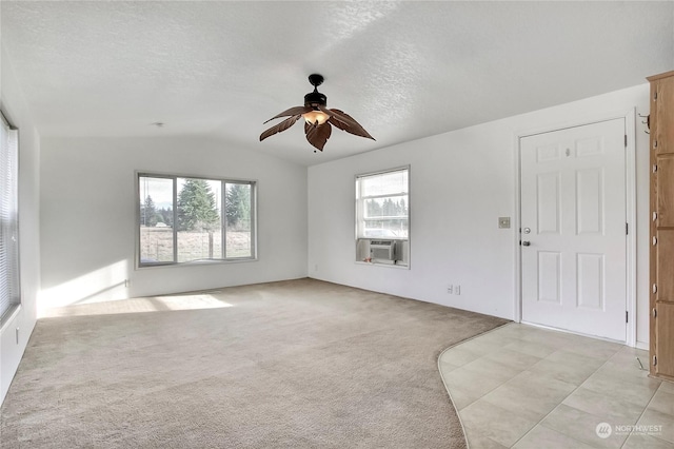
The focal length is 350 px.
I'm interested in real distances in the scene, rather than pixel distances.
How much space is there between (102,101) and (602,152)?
5100 millimetres

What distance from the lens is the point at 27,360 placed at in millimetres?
2885

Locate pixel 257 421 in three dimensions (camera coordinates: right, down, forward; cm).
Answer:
(-46, 113, 201)

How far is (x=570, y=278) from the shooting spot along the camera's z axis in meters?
3.55

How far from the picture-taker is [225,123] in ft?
16.3

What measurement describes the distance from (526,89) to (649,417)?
2733mm

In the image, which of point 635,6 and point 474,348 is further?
point 474,348

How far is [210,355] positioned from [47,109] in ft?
10.6

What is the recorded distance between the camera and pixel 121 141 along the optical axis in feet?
17.4

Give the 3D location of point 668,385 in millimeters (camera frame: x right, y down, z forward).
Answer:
(2281, 1106, 2402)

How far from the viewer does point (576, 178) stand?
350 cm

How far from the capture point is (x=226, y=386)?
2.44m

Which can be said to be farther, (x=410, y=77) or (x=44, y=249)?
(x=44, y=249)

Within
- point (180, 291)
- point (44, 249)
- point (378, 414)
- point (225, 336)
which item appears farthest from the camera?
point (180, 291)

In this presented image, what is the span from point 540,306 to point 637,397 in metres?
1.58

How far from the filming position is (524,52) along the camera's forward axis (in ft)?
8.83

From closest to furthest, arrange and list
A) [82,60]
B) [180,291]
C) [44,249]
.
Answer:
[82,60] → [44,249] → [180,291]

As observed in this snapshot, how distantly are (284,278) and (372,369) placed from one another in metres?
4.46

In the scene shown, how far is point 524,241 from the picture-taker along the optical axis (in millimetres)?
3896

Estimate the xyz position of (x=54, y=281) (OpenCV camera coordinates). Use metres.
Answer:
(-3.92, 0.80, 4.84)

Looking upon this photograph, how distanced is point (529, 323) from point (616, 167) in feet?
5.93

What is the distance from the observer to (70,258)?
195 inches

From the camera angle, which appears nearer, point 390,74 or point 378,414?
point 378,414
